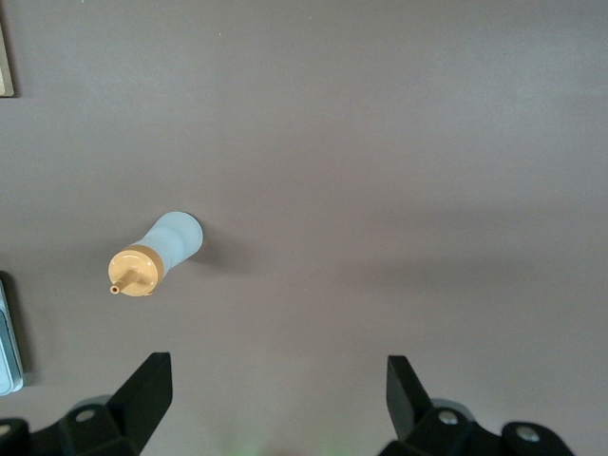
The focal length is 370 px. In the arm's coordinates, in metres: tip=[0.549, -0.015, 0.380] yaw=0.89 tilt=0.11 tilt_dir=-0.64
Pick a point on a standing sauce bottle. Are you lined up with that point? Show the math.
Standing sauce bottle: pixel (157, 254)
Going straight down, the gripper lands at: (294, 211)
Offset right in the image ≈ -0.149 m
Offset up in the image ≈ -0.020 m
Image right, in the arm's axes = (cos(yaw), sin(yaw)) = (cos(0.89), sin(0.89)) = (0.629, 0.777)
Image up, in the arm's axes = (-sin(yaw), cos(yaw)) = (-0.777, 0.629)
Move = offset right × image right + offset up × image up = -0.149 × (0.629, 0.777) + (-0.020) × (-0.777, 0.629) = (-0.078, -0.128) m
Goal = tip + move = (0.549, -0.015) + (-0.078, -0.128) = (0.471, -0.143) m
Distance to move = √((-0.078)² + (-0.128)²) = 0.150 m
Lined up (within 0.02 m)? 0.150 ≥ 0.02, so no
